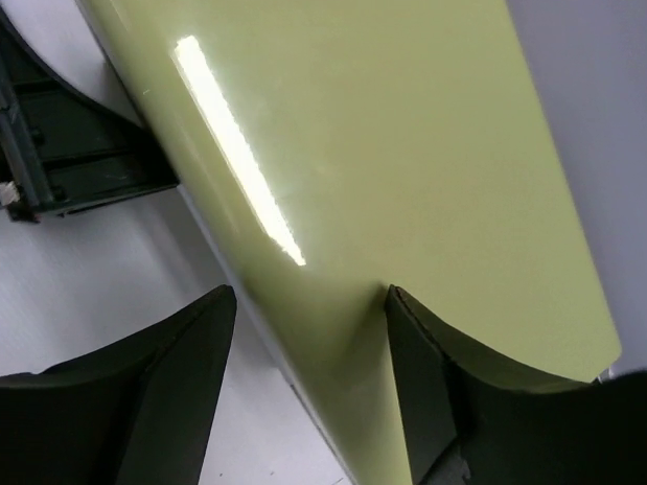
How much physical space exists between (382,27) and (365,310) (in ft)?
0.330

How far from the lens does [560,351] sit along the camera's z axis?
7.08 inches

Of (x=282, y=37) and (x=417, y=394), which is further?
(x=282, y=37)

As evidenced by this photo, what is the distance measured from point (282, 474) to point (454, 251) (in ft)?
0.982

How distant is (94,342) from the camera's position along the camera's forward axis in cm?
30.5

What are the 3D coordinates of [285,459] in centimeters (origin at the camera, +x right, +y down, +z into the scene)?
(-3.4, 19.4, 36.0)

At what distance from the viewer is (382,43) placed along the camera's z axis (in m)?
0.144

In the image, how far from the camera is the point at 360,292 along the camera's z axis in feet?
0.484

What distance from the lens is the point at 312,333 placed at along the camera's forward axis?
144mm

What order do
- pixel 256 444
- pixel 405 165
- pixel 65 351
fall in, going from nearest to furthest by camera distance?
pixel 405 165 → pixel 65 351 → pixel 256 444

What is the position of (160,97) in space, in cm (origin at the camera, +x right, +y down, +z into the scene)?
(-5.0, -4.4, 12.6)

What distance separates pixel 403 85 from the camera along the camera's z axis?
5.82 inches

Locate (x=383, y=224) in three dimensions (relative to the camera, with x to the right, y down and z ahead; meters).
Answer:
(0.022, -0.007, 0.149)

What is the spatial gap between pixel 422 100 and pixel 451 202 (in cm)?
3.9

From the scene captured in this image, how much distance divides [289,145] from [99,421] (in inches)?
3.88

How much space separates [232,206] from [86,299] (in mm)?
229

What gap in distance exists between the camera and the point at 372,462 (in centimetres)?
15.6

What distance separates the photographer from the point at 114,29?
122 mm

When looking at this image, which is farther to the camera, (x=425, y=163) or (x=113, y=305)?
(x=113, y=305)

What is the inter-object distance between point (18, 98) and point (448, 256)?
0.210 meters

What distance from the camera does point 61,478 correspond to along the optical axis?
0.057 meters

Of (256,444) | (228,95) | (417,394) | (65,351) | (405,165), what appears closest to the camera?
(417,394)

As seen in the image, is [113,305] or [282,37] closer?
[282,37]
